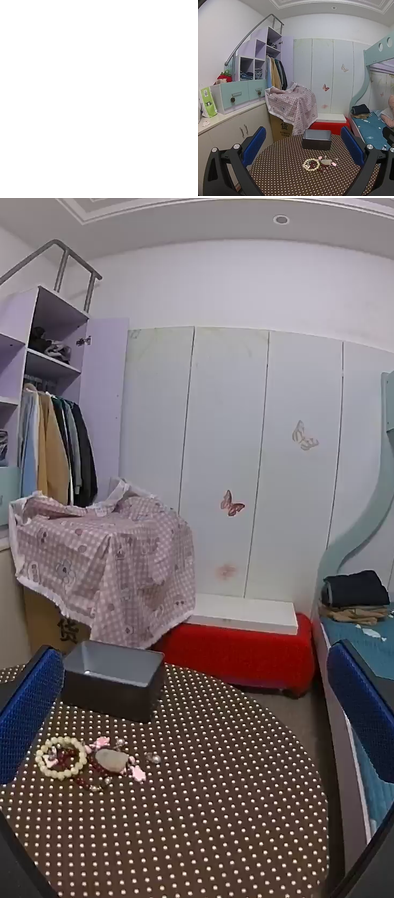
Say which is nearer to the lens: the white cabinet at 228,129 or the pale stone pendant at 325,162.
pale stone pendant

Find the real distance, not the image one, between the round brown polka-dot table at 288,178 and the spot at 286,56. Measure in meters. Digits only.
1.83

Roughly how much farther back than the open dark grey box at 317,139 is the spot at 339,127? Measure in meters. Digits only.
0.97

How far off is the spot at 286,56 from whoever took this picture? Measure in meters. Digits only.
1.71

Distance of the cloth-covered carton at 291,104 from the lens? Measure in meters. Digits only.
1.07

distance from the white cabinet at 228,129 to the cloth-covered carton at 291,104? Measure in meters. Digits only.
0.74

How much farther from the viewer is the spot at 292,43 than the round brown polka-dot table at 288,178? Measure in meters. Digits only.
1.39

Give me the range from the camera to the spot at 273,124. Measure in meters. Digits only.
1.28

